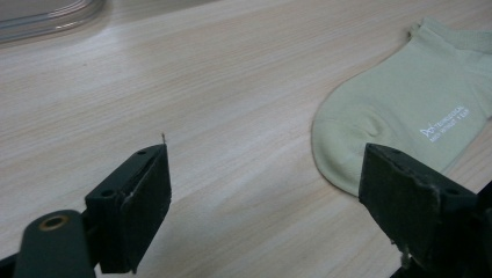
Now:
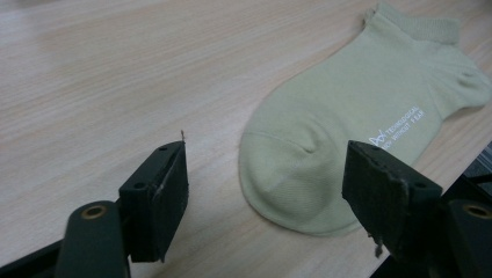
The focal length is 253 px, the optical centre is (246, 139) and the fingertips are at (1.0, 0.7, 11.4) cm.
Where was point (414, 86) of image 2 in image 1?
[459, 88]
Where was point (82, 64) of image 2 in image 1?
[183, 62]
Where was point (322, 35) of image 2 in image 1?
[373, 44]
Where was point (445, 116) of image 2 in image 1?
[489, 115]
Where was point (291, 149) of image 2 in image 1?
[358, 132]
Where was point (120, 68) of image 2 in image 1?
[211, 66]
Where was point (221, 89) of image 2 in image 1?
[292, 86]
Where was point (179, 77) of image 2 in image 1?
[258, 74]
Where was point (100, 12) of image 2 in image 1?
[193, 23]
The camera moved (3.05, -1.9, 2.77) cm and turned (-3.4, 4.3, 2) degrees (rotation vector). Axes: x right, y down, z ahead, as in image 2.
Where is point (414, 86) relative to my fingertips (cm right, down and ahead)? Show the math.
Same point in image 1: (459, 88)
Lens distortion: small
Corrected for the turn = (459, 88) rotated by (3.4, -4.3, -2) degrees = (429, 69)
Parallax in y = 69 − 86 = -17 px
Pixels from centre = 69 − 139 = -70 px
Depth = (focal length × move down − pixels from centre × move ahead) / parallax = (253 × (-1.9) − (-70) × 2.77) / (-17) = (-480.7 − (-193.9)) / (-17) = -286.8 / (-17) = 16.9 cm
Right of the camera ≈ 11.4 cm
Down from the camera ≈ -3.6 cm
Offset = (right, down, depth) − fingertips = (11.4, -3.6, 16.9) − (1.0, 0.7, 11.4) = (10.4, -4.3, 5.5) cm
Between the fingers? no
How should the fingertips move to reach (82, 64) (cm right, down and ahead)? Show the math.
Same point in image 1: (183, 62)
Lens distortion: small
Corrected for the turn = (183, 62) rotated by (3.4, -4.3, -2) degrees = (158, 46)
Parallax in x = 158 − 82 = 76 px
Pixels from centre = 158 − 246 = -88 px
Depth = (focal length × move right − pixels from centre × move ahead) / parallax = (253 × 3.05 − (-88) × 2.77) / 76 = (771.65 − (-243.76)) / 76 = 1015.41 / 76 = 13.4 cm
Right of the camera = (x − centre x) × depth / focal length = (82 − 246) × 13.4 / 253 = -8.7 cm
Down from the camera = (y − centre y) × depth / focal length = (64 − 139) × 13.4 / 253 = -4.0 cm
Offset = (right, down, depth) − fingertips = (-8.7, -4.0, 13.4) − (1.0, 0.7, 11.4) = (-9.7, -4.7, 2.0) cm
Between the fingers? no
